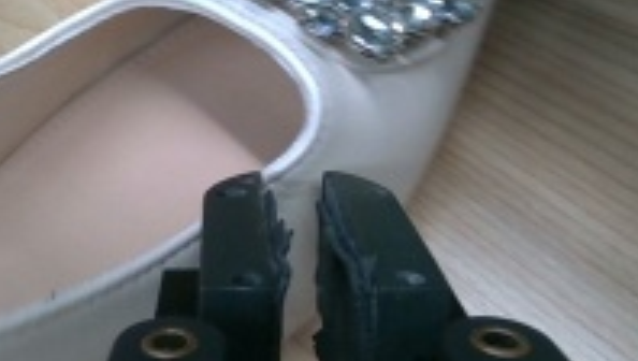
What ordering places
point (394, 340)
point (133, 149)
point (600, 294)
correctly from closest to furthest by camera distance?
point (394, 340) → point (600, 294) → point (133, 149)

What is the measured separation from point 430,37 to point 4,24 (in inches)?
5.08

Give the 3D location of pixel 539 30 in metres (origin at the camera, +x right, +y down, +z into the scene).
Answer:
(0.046, -0.032, 0.156)

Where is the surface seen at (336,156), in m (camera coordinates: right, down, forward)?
(0.002, -0.003, 0.094)

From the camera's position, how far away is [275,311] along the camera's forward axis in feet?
0.236

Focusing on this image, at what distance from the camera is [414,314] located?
0.239 ft

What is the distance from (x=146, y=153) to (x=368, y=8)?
0.065m

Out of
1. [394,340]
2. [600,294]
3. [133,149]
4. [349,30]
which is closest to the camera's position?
[394,340]

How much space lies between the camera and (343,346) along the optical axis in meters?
0.080

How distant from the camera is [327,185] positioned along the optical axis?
92 mm

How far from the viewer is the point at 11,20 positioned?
18.6 cm

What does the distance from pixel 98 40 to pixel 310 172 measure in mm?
61

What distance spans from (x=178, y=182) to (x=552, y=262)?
0.075m

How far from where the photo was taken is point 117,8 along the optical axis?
124 mm

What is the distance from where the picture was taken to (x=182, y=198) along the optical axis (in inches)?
5.69

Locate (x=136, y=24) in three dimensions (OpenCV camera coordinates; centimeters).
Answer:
(-3.8, -3.2, 14.1)

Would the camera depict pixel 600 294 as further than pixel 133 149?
No

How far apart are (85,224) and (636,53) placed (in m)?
0.118

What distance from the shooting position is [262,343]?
72 millimetres

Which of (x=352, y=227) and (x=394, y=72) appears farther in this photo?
(x=394, y=72)

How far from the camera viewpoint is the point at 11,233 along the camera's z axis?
0.140 meters
